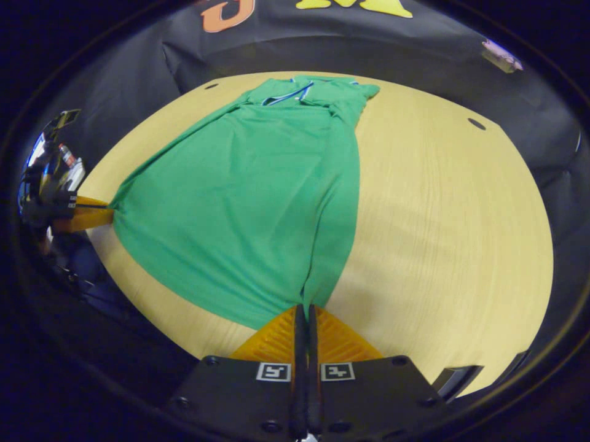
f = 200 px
Operator: From this vantage point, how far off is the table at (452, 233)? I need it in inches. Roughly is fine.
Robot: 6
Operator: Would you say the point at (200, 298) is behind the shirt at (255, 202), depth-wise, from the camera's view?
Robot: Nope
Operator: Estimate the camera's range to the point at (286, 80). I need it in inches. Roughly is fine.
Robot: 16
Operator: Which is farther out, the point at (227, 187) or the point at (274, 263)?
Robot: point at (227, 187)
Operator: Compared to the point at (452, 322), how much farther from the lens is the point at (349, 150)? I need it in inches. Roughly is fine.
Robot: 4
Operator: Depth estimate for the point at (341, 294), please. I need it in inches. Roughly is fine.
Robot: 5
Operator: The table at (452, 233) and the shirt at (255, 202): distance? I need it in inches. Roughly is fine.
Robot: 8
